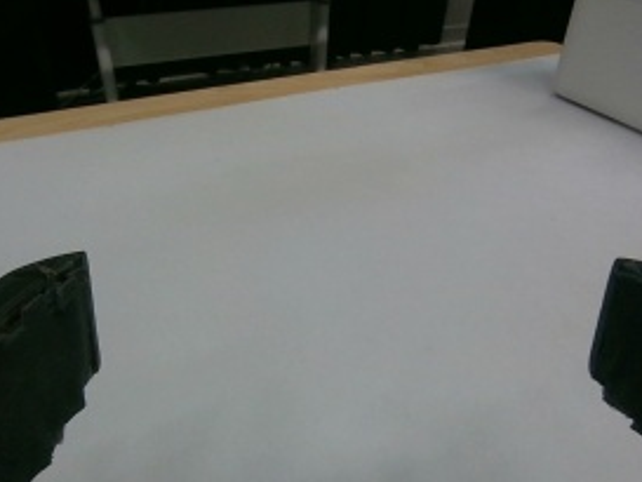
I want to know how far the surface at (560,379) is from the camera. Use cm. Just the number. 21.1
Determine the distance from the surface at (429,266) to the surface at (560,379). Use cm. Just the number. 8.2
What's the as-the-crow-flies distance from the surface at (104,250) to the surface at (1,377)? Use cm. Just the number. 21.0
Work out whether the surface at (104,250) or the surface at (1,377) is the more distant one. surface at (104,250)
